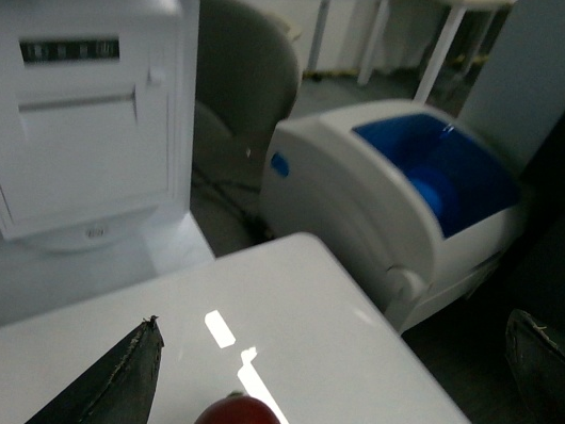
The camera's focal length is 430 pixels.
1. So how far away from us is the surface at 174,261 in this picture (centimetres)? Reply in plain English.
The surface at 174,261 sits 40.1 centimetres from the camera.
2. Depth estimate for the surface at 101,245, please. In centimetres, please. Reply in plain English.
From where the picture was taken, the surface at 101,245 is about 36.3 centimetres away.
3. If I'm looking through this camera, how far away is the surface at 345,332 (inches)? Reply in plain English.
In camera coordinates, the surface at 345,332 has a depth of 13.3 inches.
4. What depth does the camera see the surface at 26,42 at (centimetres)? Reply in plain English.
Seen from the camera, the surface at 26,42 lies at a depth of 24.0 centimetres.
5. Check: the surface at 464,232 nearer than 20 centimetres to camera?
no
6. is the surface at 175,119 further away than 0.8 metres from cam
no
